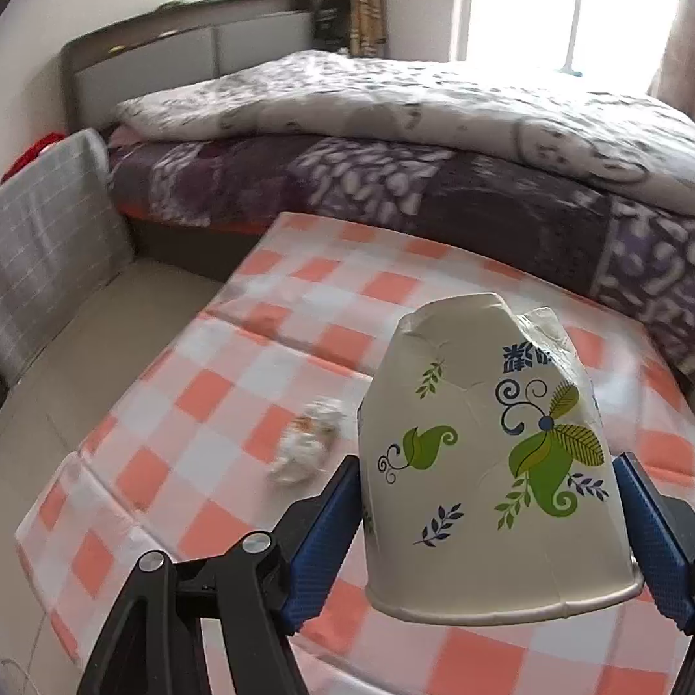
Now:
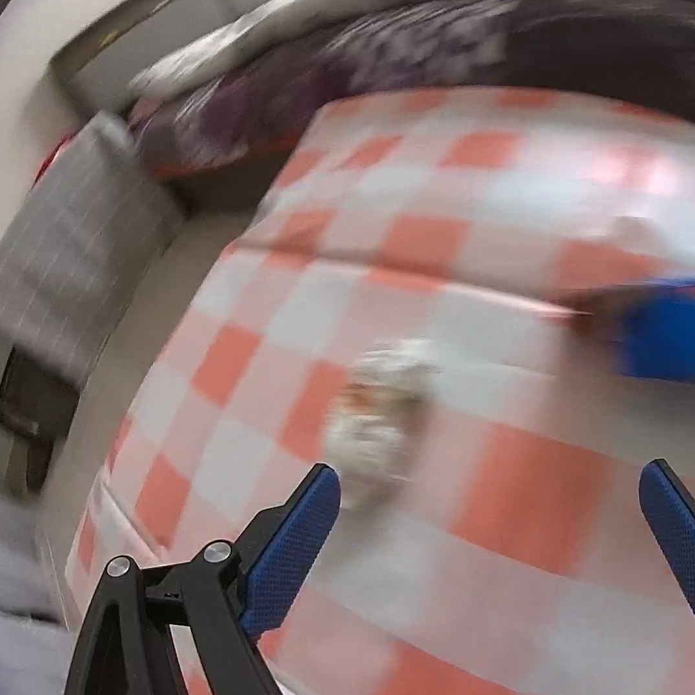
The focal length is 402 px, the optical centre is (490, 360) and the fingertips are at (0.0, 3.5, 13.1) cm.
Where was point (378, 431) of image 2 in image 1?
[312, 442]
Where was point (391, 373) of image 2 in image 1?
[322, 414]
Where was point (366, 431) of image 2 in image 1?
[306, 441]
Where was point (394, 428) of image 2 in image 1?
[320, 443]
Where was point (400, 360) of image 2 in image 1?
[327, 408]
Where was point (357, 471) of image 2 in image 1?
[298, 461]
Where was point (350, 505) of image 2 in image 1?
[289, 480]
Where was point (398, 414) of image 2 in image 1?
[323, 436]
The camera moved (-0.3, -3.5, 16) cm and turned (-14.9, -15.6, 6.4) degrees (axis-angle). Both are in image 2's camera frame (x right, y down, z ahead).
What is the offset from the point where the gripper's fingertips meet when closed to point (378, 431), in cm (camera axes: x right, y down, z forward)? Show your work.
Same point in image 1: (312, 442)
Lens distortion: too large to triangulate
Depth by eye ≈ 16.3 cm
Right of the camera ≈ -4.7 cm
Down from the camera ≈ 3.0 cm
From the fingertips = (right, down, depth) − fingertips = (-4.7, 3.0, 16.3) − (0.0, 3.5, 13.1) = (-4.7, -0.5, 3.2) cm
Between the fingers? no
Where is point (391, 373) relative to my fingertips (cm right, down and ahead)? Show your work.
Same point in image 1: (322, 414)
Lens distortion: too large to triangulate
Depth by eye ≈ 17.2 cm
Right of the camera = (x − centre x) × depth ÷ focal length = (391 − 490) × 17.2 ÷ 402 = -4.2 cm
Down from the camera = (y − centre y) × depth ÷ focal length = (373 − 360) × 17.2 ÷ 402 = 0.6 cm
From the fingertips = (right, down, depth) − fingertips = (-4.2, 0.6, 17.2) − (0.0, 3.5, 13.1) = (-4.2, -2.9, 4.1) cm
Between the fingers? no
